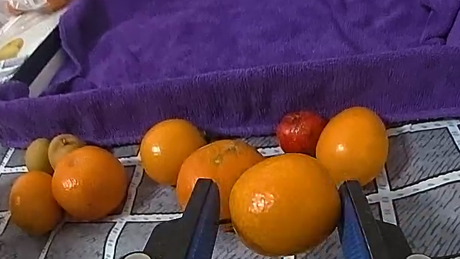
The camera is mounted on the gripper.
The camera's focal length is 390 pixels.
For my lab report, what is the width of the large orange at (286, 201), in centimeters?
3 cm
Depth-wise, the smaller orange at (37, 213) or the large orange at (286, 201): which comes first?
the large orange
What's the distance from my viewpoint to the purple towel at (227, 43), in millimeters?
277 mm
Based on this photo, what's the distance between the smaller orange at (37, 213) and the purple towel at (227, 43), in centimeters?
17 cm
